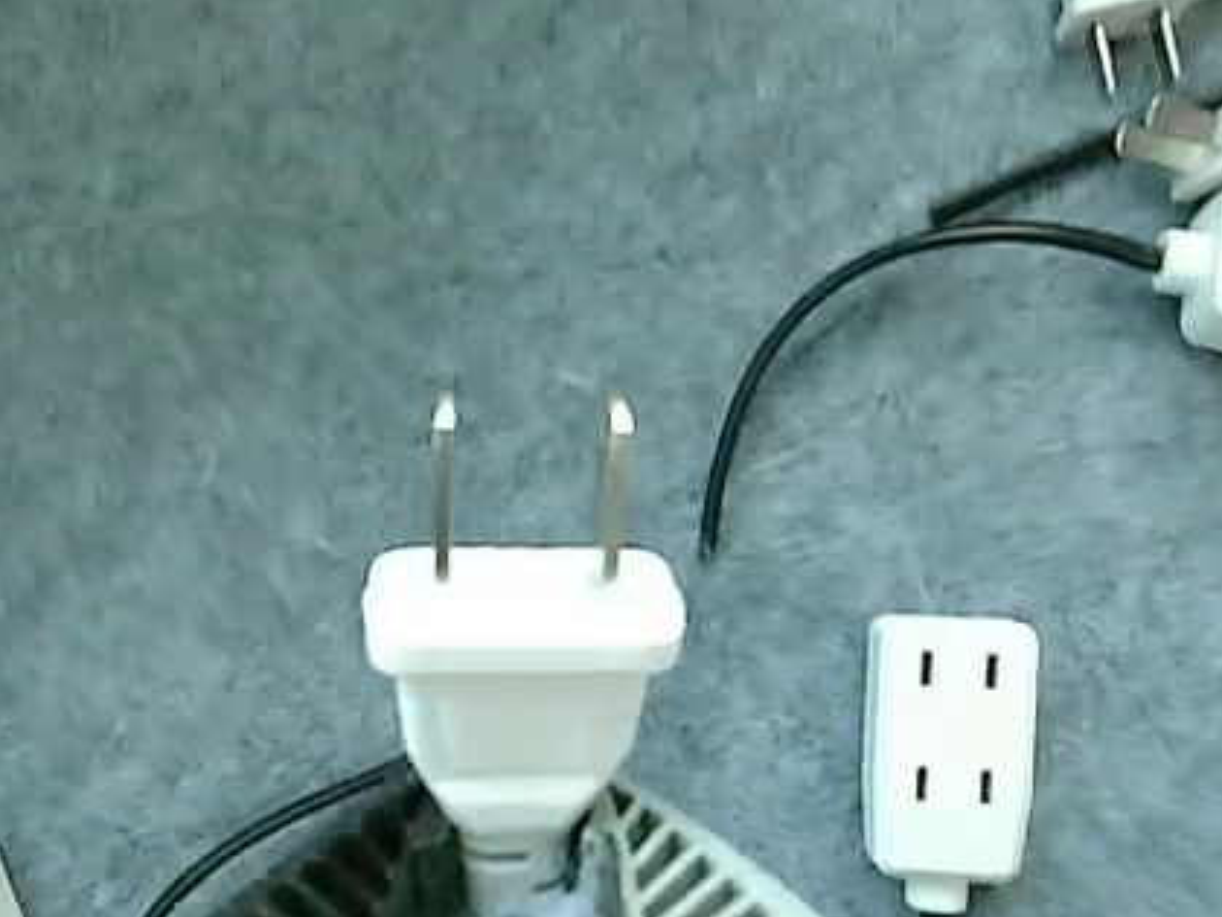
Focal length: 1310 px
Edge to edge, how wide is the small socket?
3.1 centimetres
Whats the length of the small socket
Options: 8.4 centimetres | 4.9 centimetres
4.9 centimetres
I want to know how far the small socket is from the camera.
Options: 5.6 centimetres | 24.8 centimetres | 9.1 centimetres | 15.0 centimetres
24.8 centimetres
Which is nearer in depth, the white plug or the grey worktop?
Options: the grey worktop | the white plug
the white plug
